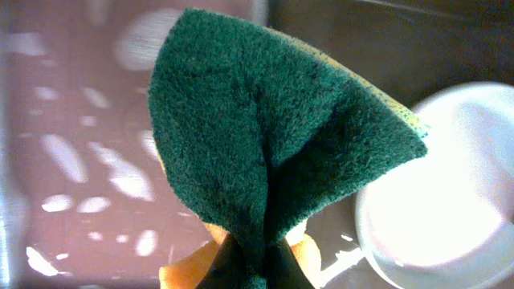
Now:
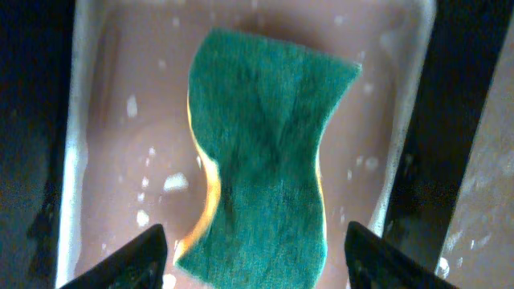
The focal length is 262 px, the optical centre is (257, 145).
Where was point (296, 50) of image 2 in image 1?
moved
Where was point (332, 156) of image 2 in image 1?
hidden
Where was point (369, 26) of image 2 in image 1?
[223, 13]
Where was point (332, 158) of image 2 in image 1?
hidden
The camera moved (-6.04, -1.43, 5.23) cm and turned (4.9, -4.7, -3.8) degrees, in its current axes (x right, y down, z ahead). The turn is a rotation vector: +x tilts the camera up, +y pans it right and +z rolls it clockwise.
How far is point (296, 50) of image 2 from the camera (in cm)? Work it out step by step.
Same point in image 1: it moved, so can't triangulate
Depth by eye ~ 10.9 cm
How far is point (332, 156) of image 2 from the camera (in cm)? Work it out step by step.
Same point in image 1: hidden, so can't triangulate
Depth by eye ~ 14.1 cm
